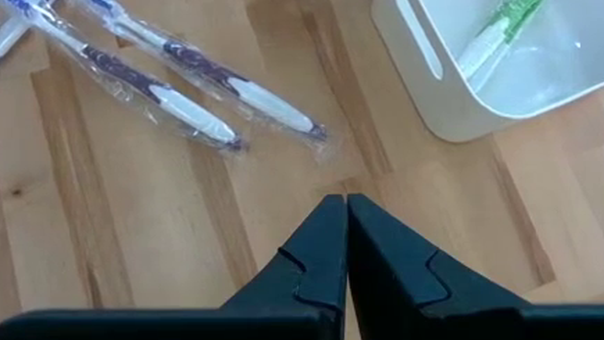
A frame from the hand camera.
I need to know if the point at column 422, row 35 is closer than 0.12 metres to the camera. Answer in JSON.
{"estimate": false}
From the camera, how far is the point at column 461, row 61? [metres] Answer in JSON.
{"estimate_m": 0.288}
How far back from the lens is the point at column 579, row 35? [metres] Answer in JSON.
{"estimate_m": 0.315}
